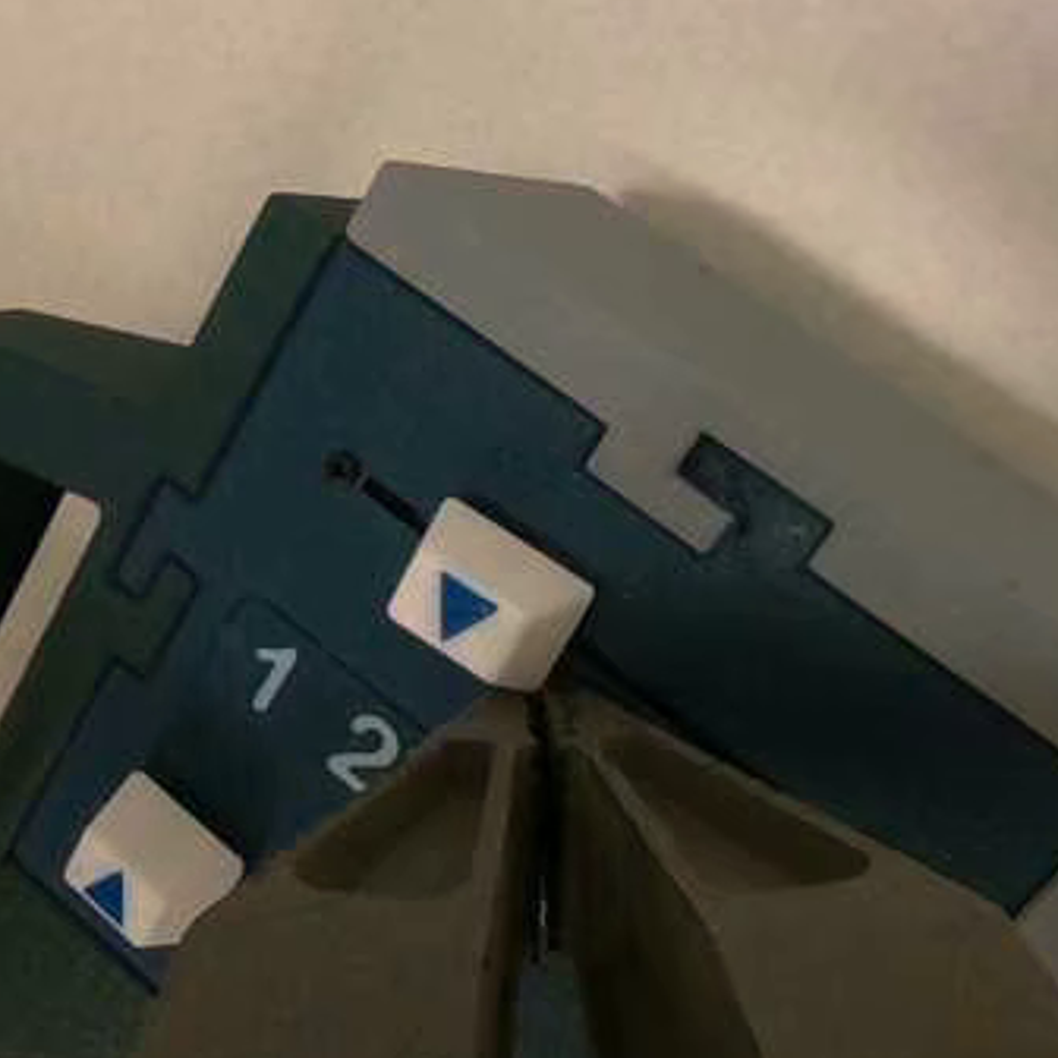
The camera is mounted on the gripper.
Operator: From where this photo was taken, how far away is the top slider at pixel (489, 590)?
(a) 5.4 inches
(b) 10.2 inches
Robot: (a) 5.4 inches
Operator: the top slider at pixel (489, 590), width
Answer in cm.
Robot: 1.9 centimetres
